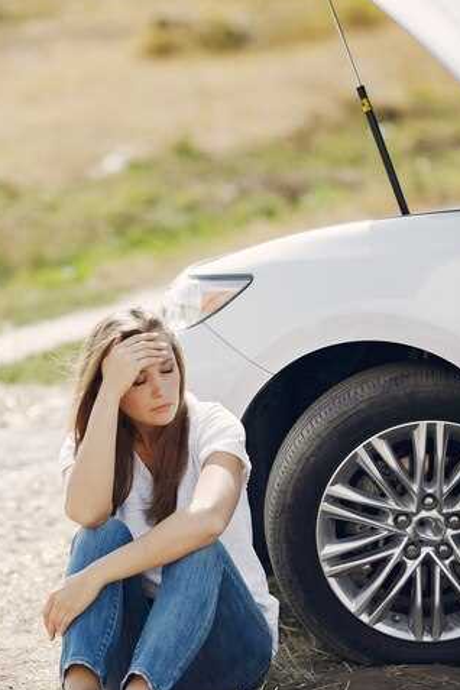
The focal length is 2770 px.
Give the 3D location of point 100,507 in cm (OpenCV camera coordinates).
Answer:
(-34, 43, 730)

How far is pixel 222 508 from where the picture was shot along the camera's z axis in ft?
23.2

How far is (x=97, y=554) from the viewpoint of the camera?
7200mm

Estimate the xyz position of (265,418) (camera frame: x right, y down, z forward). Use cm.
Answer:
(11, 22, 834)

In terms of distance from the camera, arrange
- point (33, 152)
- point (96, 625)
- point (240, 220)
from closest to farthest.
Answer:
point (96, 625) < point (240, 220) < point (33, 152)

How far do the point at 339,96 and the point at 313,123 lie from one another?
12.2 feet

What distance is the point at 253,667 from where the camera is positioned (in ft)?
24.2

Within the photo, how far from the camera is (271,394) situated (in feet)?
27.1

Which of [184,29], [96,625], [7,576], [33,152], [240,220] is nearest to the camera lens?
[96,625]

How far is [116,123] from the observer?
1521 inches

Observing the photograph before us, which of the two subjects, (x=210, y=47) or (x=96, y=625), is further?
(x=210, y=47)

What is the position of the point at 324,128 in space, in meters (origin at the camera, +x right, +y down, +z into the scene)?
(1.35, -3.09, 39.57)

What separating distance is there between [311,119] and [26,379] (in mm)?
23329

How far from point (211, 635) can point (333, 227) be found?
4.84 feet

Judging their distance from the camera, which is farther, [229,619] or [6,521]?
[6,521]

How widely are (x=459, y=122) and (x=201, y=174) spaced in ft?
33.1

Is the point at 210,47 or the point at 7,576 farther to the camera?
the point at 210,47

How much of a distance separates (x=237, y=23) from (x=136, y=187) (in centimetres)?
2008

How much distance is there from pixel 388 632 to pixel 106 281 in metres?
15.8

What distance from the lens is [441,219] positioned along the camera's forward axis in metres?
7.79

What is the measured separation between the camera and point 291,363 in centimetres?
801

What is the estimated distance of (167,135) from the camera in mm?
37175

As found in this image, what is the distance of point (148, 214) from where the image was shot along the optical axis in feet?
94.7
